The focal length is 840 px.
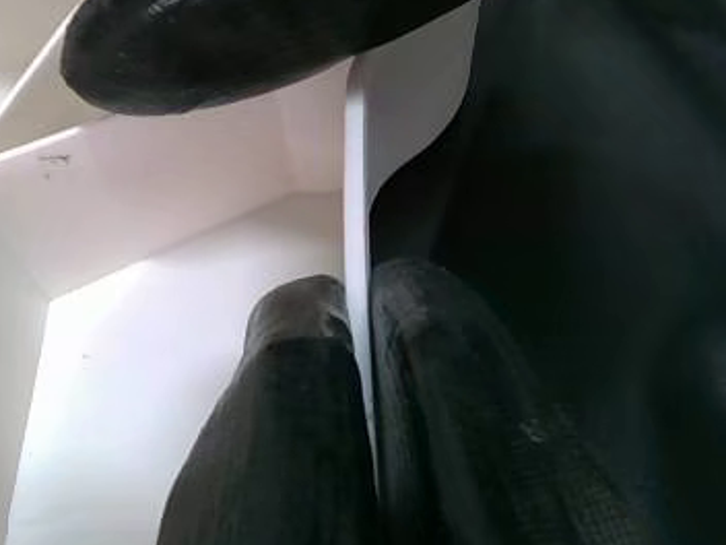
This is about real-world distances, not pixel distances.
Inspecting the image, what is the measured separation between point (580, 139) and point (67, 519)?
12.4cm

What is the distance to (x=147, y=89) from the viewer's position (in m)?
0.11

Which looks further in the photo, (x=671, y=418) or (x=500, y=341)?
(x=671, y=418)

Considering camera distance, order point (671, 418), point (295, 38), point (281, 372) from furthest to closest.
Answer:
point (671, 418) → point (295, 38) → point (281, 372)

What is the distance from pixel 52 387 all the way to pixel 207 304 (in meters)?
0.03

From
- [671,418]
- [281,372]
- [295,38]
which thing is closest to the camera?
[281,372]

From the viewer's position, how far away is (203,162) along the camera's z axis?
0.15 metres

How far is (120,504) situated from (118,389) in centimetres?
2.3

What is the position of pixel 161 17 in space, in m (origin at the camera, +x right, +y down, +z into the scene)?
(-0.023, -0.030, 0.095)

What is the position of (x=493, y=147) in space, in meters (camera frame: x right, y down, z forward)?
(0.027, -0.026, 0.176)

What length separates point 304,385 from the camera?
71 millimetres

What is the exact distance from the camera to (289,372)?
7.2 cm

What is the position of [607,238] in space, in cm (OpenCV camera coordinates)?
(4.6, -0.7, 16.3)

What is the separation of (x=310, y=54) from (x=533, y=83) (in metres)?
0.10

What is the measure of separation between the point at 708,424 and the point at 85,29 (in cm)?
11.6

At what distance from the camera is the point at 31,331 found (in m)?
0.16

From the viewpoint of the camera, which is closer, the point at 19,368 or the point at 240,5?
the point at 240,5

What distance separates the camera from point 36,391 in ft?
0.52

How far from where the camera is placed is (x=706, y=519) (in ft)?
0.45

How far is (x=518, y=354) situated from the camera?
0.08 meters

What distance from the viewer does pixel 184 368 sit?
0.16 m

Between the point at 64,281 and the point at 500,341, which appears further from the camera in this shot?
the point at 64,281
